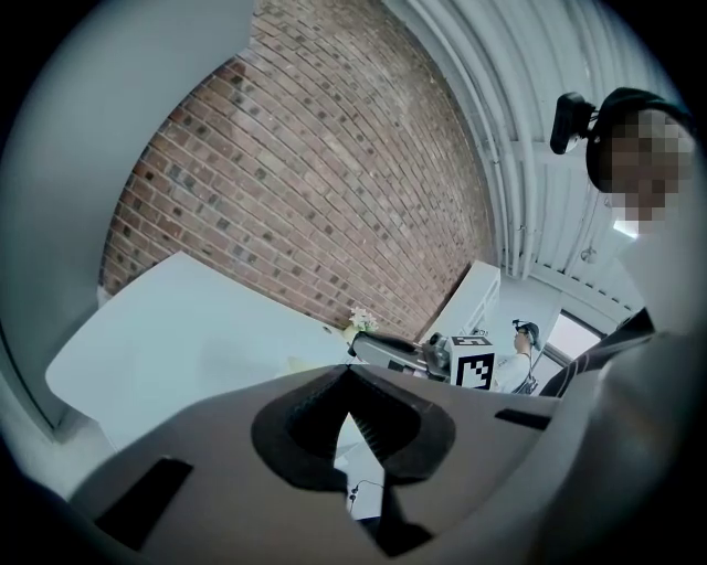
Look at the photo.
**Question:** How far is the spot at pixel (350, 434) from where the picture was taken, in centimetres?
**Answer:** Close to 33.2 centimetres.

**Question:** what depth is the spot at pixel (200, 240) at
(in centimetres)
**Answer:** Roughly 49.1 centimetres from the viewpoint.

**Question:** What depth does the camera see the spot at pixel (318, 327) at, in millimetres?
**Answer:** Its depth is about 796 millimetres.

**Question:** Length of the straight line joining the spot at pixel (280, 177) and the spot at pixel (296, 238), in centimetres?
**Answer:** About 25.7 centimetres.

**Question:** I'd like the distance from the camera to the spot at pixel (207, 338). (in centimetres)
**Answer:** It's roughly 29.9 centimetres from the lens.

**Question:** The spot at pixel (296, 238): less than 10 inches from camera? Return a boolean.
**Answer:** False

